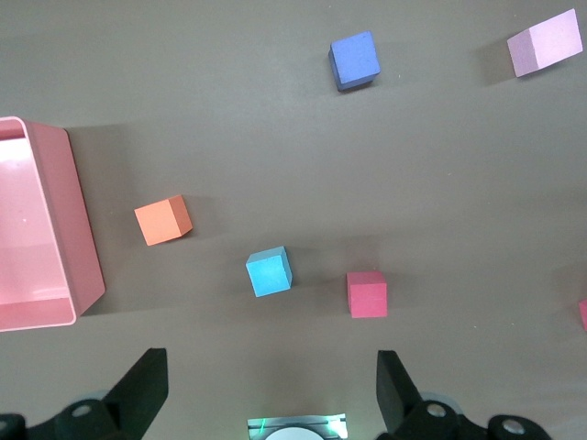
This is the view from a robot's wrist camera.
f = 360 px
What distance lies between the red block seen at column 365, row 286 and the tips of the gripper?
42.9 cm
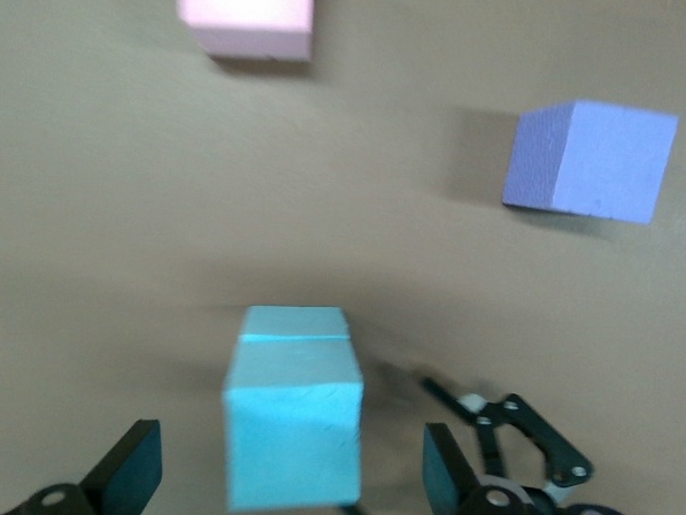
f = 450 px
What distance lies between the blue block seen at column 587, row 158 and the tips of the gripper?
21.0 cm
